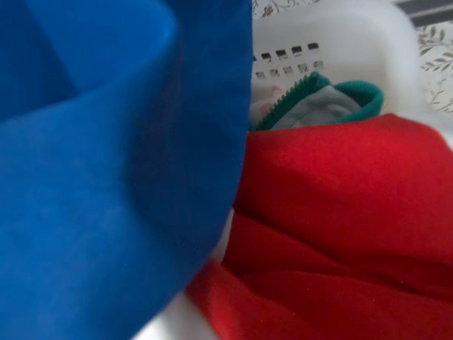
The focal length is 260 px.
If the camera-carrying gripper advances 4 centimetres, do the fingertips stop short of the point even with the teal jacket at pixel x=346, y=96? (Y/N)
Y
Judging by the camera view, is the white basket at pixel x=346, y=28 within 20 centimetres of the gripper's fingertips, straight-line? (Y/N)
Y
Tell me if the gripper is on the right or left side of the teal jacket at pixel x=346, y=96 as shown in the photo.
left
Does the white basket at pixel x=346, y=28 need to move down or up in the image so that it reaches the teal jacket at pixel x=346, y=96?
down
